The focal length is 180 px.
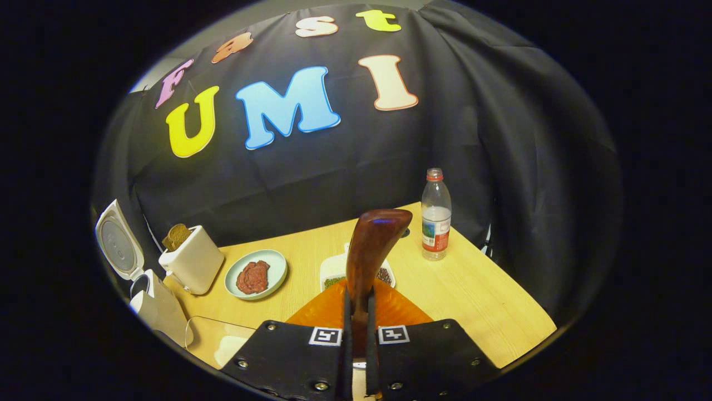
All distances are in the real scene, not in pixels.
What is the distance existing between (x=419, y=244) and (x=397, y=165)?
0.346 m

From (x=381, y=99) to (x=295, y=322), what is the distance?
2.245 feet

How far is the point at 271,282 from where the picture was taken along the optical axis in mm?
362

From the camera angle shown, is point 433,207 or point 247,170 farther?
point 247,170

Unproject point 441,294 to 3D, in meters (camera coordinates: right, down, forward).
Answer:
(0.157, 0.191, 0.261)

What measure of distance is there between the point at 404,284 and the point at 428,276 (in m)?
0.053

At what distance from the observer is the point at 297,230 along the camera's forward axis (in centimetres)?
66.6

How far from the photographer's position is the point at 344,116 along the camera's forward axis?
546 millimetres

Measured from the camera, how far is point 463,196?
0.610m

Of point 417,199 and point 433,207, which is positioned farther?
point 417,199

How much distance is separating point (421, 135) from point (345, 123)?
11.21 inches

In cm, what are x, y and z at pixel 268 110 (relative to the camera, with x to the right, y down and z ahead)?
(-31.2, -37.0, 49.5)

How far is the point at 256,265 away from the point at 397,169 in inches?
23.23

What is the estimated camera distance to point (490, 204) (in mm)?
548

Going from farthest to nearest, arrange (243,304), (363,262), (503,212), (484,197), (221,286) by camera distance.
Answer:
(484,197)
(503,212)
(221,286)
(243,304)
(363,262)

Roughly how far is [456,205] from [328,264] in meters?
0.545

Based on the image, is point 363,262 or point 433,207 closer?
point 363,262

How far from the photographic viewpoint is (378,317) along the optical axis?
81 millimetres

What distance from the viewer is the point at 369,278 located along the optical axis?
10.0 centimetres

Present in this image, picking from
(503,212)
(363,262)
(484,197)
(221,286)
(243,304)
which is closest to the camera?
(363,262)

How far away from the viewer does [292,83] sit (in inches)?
18.59

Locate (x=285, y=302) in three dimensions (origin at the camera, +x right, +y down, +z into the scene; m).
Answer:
(-0.156, 0.244, 0.310)

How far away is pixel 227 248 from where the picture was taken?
0.556m
